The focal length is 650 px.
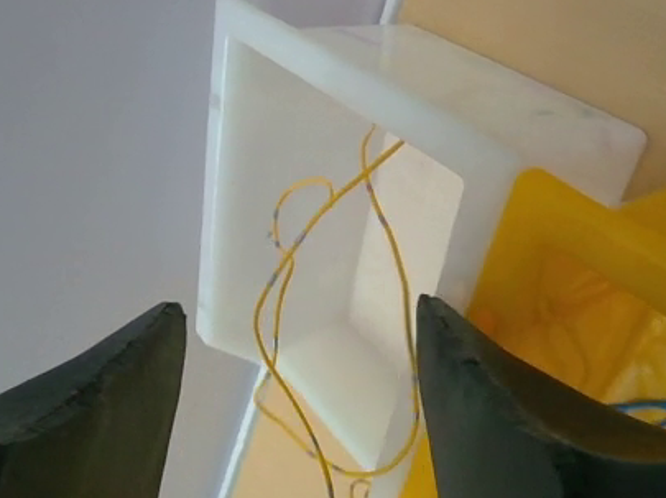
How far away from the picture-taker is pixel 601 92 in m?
0.191

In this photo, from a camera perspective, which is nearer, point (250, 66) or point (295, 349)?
point (250, 66)

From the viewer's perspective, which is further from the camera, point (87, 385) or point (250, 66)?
point (250, 66)

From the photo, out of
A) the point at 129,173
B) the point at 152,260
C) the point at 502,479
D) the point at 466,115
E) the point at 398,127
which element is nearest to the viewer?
the point at 502,479

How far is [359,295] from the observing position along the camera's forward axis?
0.989 ft

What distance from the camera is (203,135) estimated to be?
0.812ft

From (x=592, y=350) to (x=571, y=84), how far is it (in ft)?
0.263

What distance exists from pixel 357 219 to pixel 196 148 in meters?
0.074

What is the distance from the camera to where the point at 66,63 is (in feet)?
0.635

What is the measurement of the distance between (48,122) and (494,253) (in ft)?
0.485

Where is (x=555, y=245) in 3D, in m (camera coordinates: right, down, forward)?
(0.042, -0.001, 0.124)

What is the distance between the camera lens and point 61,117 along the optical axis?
20.6 cm

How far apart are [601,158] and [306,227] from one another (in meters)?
0.123

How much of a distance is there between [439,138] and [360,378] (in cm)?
17.0

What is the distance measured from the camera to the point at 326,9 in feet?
0.785

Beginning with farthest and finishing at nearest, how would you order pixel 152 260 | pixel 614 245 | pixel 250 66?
pixel 152 260 → pixel 250 66 → pixel 614 245

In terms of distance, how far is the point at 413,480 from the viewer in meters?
0.171

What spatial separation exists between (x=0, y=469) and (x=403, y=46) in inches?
7.18

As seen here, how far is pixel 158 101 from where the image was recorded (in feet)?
0.734

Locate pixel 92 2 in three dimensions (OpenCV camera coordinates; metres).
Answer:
(-0.070, -0.072, 0.185)

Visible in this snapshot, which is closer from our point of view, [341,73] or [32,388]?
[32,388]

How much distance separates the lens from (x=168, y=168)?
0.249 meters

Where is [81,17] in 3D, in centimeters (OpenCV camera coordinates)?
(-7.4, -6.8, 18.7)
